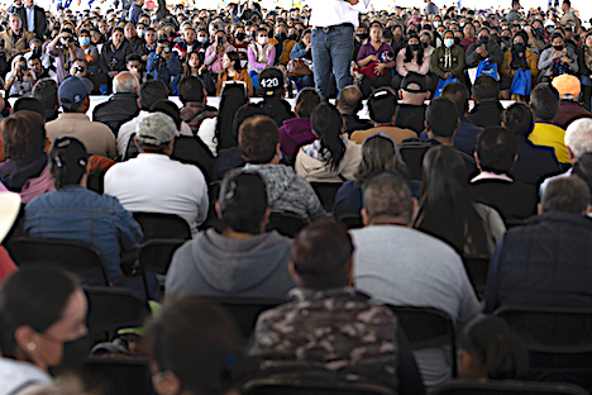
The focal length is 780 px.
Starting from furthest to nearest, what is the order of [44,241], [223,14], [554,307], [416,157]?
[223,14], [416,157], [44,241], [554,307]

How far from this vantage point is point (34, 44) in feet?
35.8

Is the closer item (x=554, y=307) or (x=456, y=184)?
(x=554, y=307)

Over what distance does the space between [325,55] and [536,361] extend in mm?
5908

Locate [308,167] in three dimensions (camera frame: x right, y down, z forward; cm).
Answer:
(7, -18, 470)

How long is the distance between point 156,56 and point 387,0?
880 inches

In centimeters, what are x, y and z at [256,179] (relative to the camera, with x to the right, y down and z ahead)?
(-14, -7, 281)

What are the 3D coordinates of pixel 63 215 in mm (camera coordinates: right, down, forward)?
(-993, 77, 3370)

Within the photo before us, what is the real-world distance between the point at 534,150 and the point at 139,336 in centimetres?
284

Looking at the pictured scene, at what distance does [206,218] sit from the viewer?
4221mm

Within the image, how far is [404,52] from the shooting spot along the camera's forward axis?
10340mm

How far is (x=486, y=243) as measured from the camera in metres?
3.27

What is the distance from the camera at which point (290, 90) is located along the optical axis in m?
11.3

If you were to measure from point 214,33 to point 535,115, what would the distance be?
24.9 feet

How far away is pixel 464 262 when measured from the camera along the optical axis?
318 centimetres

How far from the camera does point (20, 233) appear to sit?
3.45 metres

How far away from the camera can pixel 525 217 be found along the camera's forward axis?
3948 millimetres

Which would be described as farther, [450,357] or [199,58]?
[199,58]

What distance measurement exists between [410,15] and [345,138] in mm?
18321

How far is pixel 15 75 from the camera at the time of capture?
917 cm

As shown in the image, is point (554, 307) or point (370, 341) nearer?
point (370, 341)

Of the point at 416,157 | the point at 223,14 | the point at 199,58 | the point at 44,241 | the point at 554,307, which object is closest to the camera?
the point at 554,307

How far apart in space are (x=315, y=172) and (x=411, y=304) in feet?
6.96
